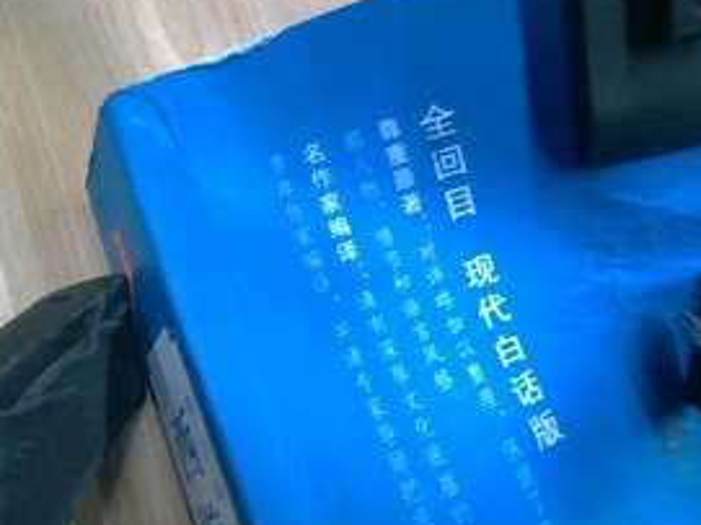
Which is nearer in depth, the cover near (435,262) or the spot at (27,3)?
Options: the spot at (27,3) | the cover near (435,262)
the cover near (435,262)
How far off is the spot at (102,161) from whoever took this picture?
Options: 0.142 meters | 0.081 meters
0.081 meters
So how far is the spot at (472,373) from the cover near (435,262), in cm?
1.8 centimeters
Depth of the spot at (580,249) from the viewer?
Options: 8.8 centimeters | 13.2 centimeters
8.8 centimeters
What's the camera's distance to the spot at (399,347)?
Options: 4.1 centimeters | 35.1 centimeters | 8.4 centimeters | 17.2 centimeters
8.4 centimeters
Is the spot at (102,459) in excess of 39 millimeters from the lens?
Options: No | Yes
Yes
